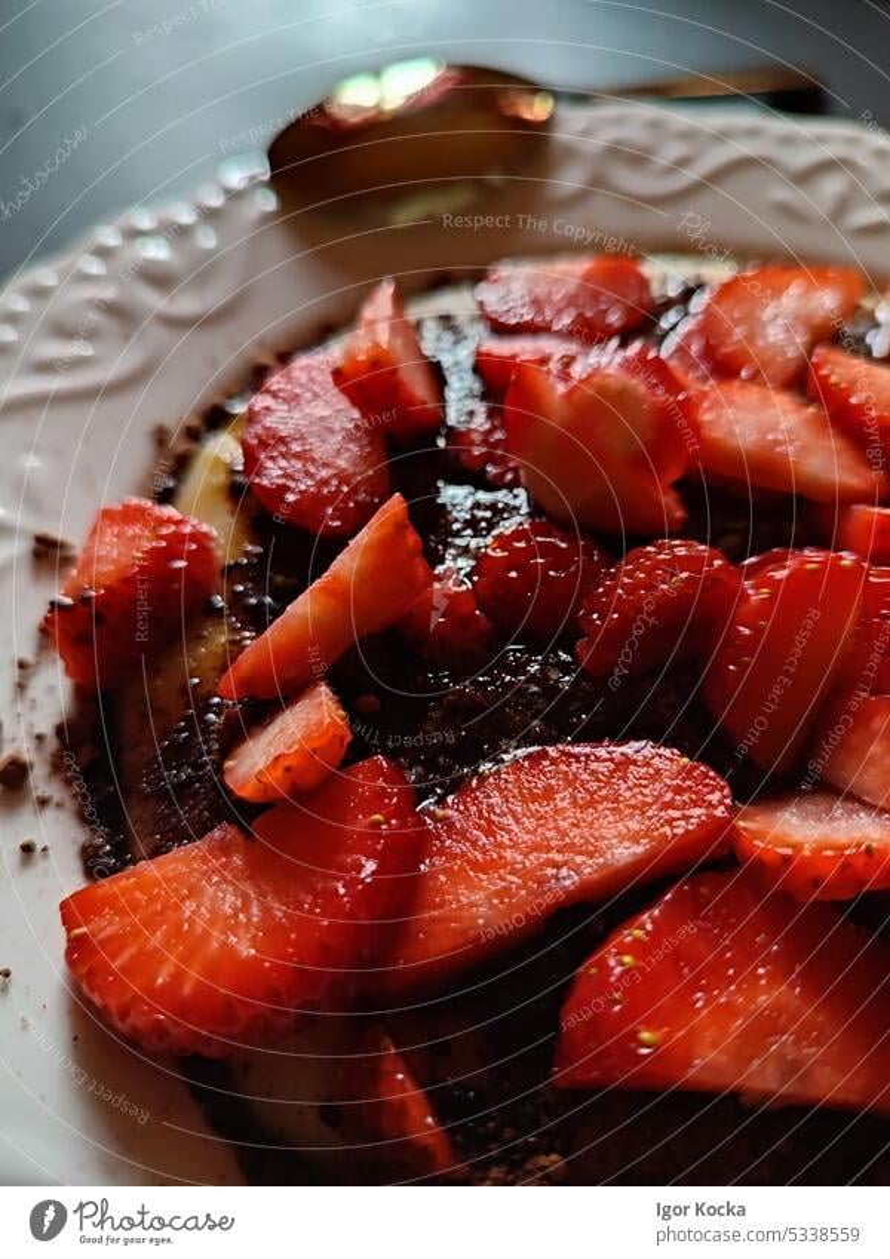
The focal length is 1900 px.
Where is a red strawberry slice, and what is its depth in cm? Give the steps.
Location: (248, 920)
Endpoints: (94, 1003), (417, 825)
Span in the image = sqrt((417 - 94)^2 + (1003 - 825)^2) = 369 px
True span: about 3.4 cm
Depth = focal length * true span / span in the image = 1900 * 3.4 / 369 = 17.5 cm
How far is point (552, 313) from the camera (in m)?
0.217
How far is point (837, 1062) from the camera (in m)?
0.170
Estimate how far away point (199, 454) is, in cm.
21.9
